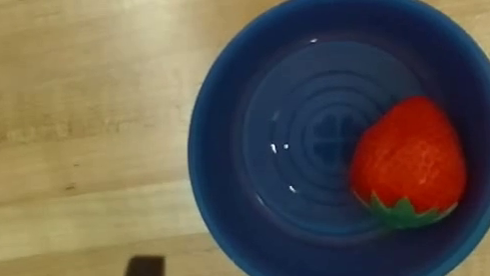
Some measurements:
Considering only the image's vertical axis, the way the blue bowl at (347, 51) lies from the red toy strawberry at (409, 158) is up.
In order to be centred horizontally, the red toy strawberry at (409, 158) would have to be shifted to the left.
